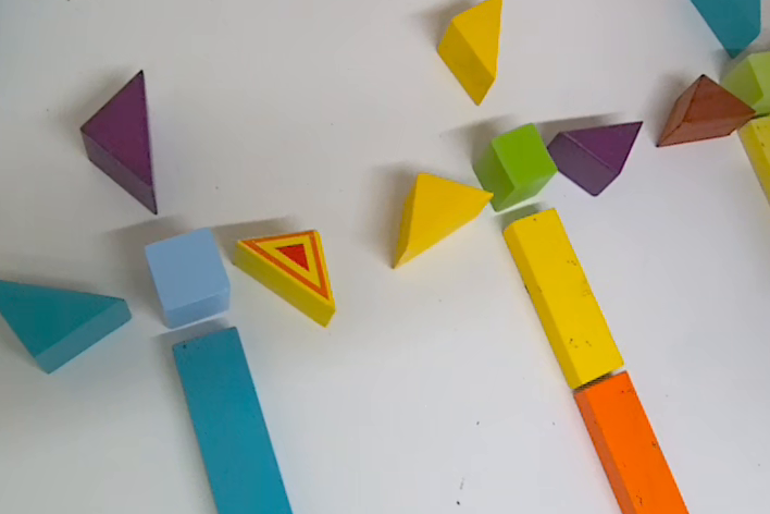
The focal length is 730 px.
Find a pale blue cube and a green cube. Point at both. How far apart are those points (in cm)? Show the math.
Pale blue cube: at (186, 276), depth ≈ 31.8 cm
Green cube: at (518, 166), depth ≈ 38.8 cm
Difference in the image plane ≈ 16.1 cm
Depth difference = 38.8 − 31.8 = 7.0 cm
Straight-line distance = √(difference in the image plane² + depth difference²) = √(16.1² + 7.0²) = 17.6 cm
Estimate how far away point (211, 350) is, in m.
0.326
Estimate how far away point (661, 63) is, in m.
0.483
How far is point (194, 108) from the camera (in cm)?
37.3
